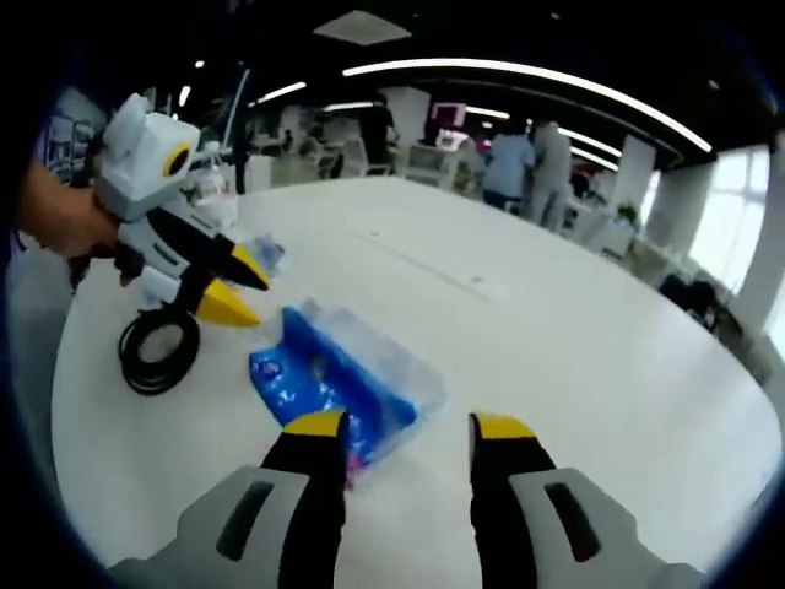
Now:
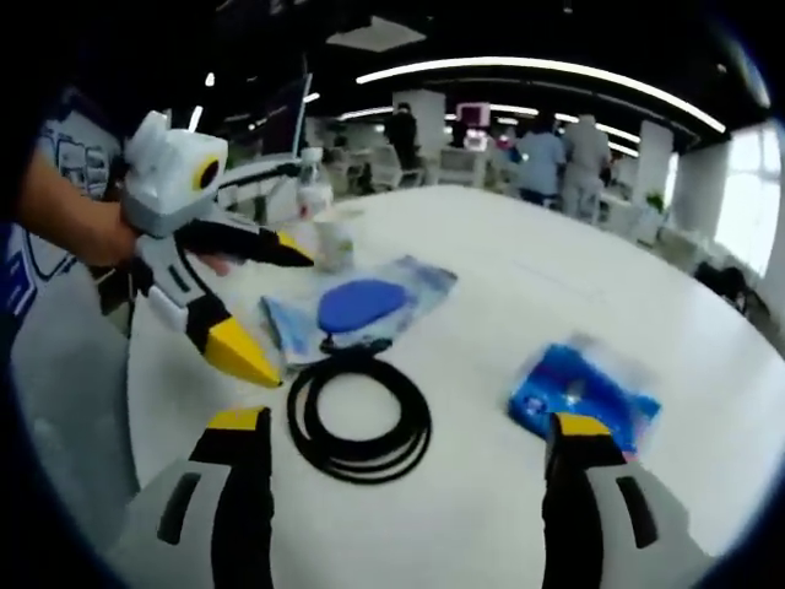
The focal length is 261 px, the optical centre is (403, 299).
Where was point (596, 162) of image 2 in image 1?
[566, 169]
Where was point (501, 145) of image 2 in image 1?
[480, 148]
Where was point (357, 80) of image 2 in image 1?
[344, 72]
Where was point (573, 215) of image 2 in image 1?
[535, 219]
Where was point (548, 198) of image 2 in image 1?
[511, 200]
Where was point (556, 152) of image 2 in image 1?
[526, 157]
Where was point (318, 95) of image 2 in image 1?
[304, 84]
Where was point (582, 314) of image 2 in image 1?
[425, 299]
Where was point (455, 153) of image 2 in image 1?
[424, 151]
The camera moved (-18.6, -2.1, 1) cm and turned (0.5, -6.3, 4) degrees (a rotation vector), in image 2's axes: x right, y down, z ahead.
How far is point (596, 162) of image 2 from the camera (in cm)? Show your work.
In image 1: (566, 169)
Lens distortion: too large to triangulate
Depth ≈ 167.0 cm
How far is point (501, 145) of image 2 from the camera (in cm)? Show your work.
In image 1: (480, 148)
Lens distortion: too large to triangulate
Depth ≈ 407.1 cm
